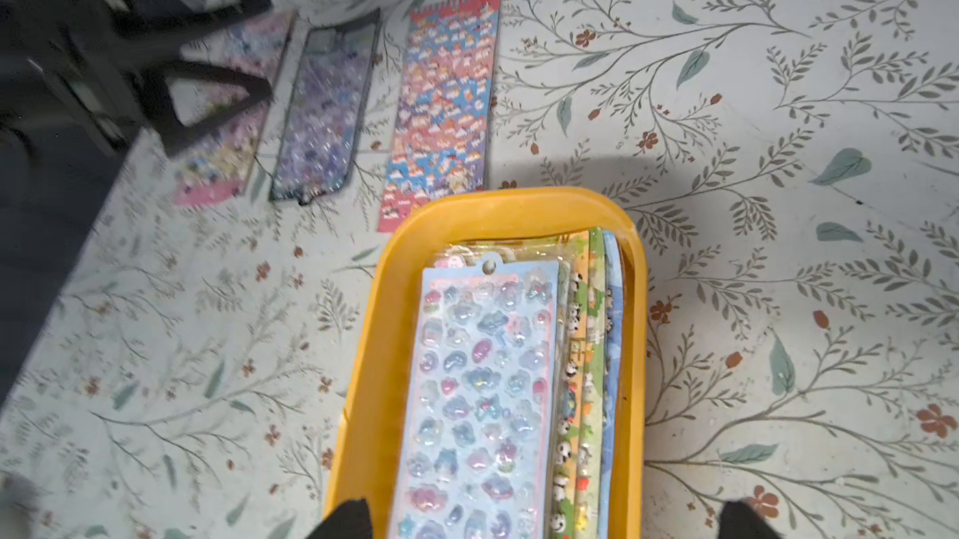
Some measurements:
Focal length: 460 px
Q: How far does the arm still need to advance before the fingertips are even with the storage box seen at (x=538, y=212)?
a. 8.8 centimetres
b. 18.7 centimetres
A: b. 18.7 centimetres
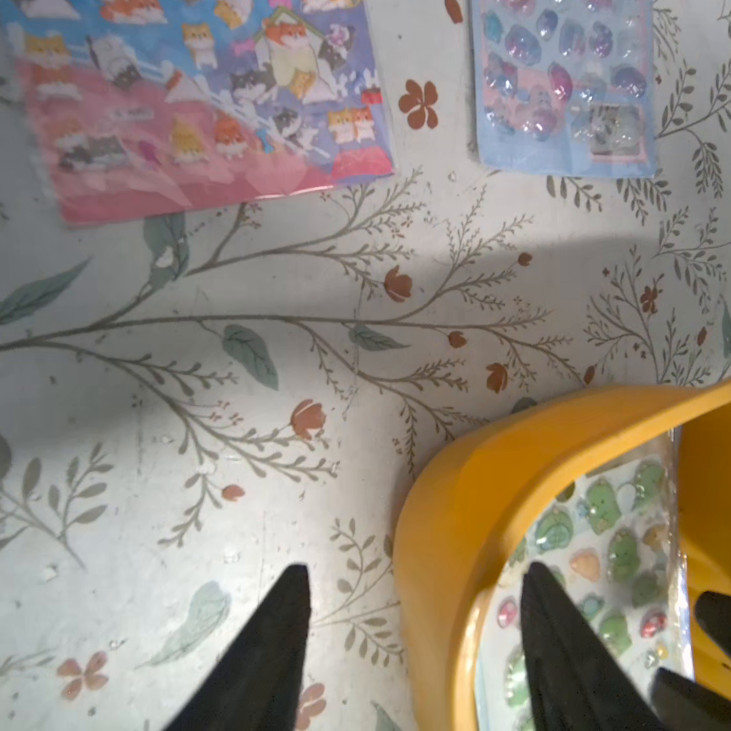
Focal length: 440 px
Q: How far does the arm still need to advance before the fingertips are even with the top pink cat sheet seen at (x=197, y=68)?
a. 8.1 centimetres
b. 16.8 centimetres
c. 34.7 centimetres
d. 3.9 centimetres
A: a. 8.1 centimetres
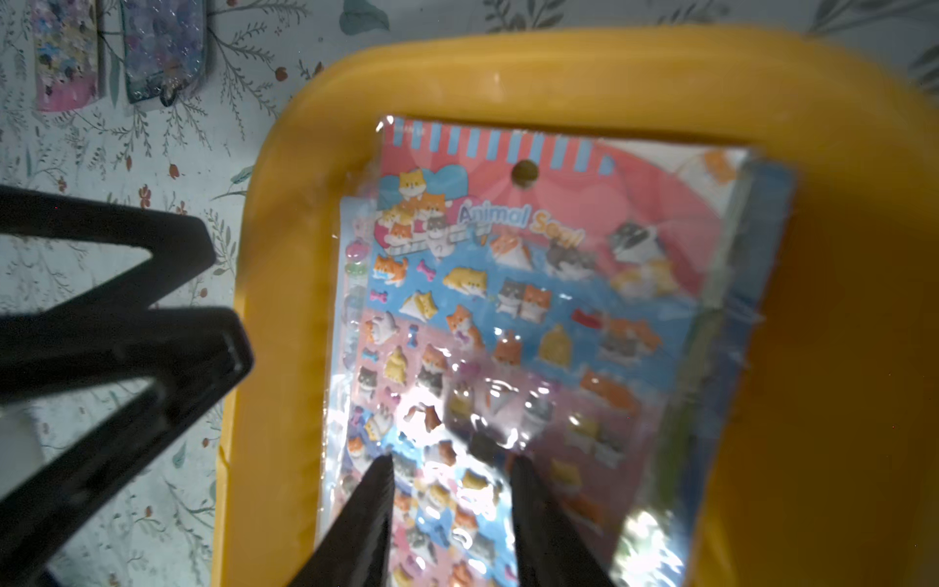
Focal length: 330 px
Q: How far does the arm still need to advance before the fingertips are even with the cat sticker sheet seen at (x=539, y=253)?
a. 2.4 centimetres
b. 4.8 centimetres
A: a. 2.4 centimetres
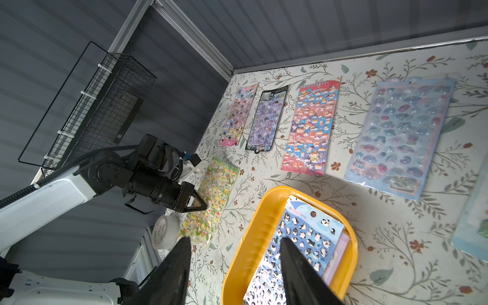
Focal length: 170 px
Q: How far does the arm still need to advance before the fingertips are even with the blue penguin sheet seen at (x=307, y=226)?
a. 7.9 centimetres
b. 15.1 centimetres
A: b. 15.1 centimetres
